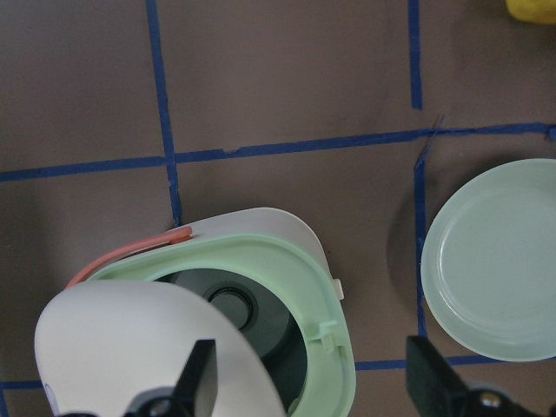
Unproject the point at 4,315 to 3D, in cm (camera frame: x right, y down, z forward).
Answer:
(-31.3, 12.4, 44.8)

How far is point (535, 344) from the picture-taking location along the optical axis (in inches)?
15.74

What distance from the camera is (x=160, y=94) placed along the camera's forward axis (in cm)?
39.3

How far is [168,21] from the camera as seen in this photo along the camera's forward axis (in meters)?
0.381

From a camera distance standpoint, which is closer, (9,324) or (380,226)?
(380,226)

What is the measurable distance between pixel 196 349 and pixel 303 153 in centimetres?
27.4

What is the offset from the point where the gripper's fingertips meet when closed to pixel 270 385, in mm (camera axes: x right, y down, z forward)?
(-17, 31, 45)

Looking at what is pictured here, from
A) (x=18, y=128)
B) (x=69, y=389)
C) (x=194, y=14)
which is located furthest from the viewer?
(x=18, y=128)

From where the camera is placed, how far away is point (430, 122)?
38.4 cm

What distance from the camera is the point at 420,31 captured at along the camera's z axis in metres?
0.370

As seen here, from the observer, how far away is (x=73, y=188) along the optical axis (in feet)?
1.363

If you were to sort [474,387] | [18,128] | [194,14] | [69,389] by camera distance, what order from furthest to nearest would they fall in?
[18,128]
[194,14]
[69,389]
[474,387]

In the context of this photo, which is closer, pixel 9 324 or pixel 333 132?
pixel 333 132

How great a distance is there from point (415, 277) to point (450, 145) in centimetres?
13.6

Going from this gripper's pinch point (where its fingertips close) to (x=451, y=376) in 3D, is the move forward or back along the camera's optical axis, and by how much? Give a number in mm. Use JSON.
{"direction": "back", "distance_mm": 30}

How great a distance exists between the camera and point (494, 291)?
401 millimetres

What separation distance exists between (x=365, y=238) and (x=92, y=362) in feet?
0.896

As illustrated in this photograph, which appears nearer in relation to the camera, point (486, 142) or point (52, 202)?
point (486, 142)

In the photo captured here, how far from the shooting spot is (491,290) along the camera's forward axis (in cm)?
40.1

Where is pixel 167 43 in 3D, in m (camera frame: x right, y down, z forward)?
(-0.111, -0.156, 0.384)

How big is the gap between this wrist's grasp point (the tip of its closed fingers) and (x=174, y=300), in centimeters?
9.2

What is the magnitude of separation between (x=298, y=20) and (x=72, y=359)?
32.7cm

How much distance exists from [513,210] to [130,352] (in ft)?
1.167

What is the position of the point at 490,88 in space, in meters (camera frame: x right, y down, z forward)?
(0.194, -0.110, 0.375)

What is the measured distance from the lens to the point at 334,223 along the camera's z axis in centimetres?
40.6

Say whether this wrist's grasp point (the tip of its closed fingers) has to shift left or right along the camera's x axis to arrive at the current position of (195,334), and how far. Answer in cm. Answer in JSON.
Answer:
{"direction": "left", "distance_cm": 5.6}

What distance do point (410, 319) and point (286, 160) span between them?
0.210 m
